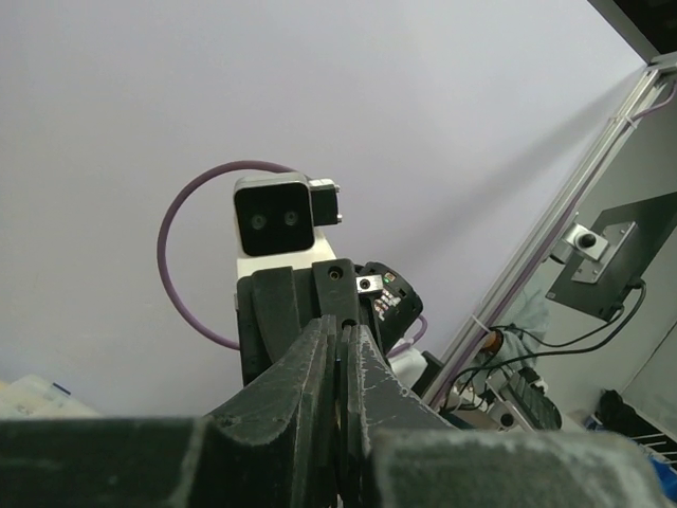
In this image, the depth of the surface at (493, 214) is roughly 71.9 centimeters.
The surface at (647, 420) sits 259.5 centimeters from the camera.
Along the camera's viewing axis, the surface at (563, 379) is 286.7 centimeters out.
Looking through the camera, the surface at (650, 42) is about 271.7 centimeters away.
